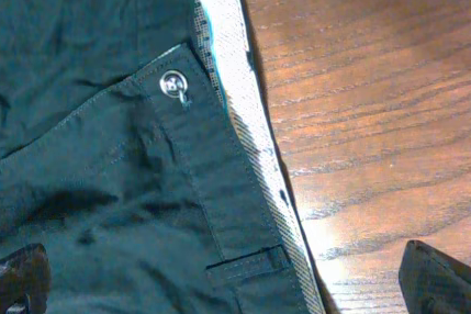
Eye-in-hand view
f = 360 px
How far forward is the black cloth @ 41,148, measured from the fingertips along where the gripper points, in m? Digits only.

0.141

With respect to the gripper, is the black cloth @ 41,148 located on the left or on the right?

left

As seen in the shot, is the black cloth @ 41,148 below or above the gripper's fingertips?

above

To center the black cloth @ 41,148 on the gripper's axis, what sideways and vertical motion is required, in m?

left by 0.122 / down by 0.032

